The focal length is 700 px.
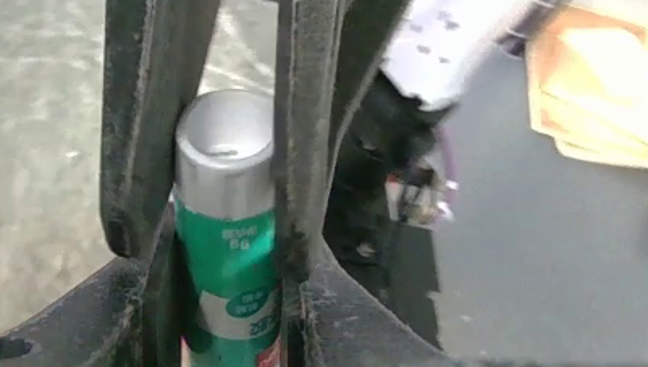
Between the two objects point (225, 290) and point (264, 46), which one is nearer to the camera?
point (225, 290)

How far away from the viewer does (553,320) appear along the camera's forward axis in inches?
27.14

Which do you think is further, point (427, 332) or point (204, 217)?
point (427, 332)

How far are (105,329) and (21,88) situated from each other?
57.8 centimetres

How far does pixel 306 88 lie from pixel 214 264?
0.032 metres

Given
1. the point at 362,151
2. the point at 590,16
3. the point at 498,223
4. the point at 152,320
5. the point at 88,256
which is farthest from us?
the point at 590,16

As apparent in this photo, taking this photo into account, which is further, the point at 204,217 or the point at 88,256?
the point at 88,256

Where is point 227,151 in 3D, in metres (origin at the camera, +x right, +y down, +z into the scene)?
(-0.014, -0.005, 0.101)

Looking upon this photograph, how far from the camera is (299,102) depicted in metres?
0.096

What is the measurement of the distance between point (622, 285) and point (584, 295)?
59mm

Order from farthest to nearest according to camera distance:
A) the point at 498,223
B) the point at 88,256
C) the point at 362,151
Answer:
the point at 498,223
the point at 362,151
the point at 88,256

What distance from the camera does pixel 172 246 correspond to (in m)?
0.108

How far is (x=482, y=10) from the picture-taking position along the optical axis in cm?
50.8

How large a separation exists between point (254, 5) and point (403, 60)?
0.290 meters

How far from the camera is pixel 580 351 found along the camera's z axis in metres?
0.681

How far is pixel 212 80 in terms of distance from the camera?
0.688 meters

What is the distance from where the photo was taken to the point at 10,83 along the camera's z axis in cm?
59.4

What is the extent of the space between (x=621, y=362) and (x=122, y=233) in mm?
688

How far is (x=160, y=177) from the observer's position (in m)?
0.100

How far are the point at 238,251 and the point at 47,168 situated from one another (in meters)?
0.505

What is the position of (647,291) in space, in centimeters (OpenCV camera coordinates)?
(33.5, 11.1, 76.2)

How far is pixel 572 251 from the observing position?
75.3 centimetres

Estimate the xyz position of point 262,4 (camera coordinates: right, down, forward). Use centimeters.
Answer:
(-7.1, -20.6, 78.6)
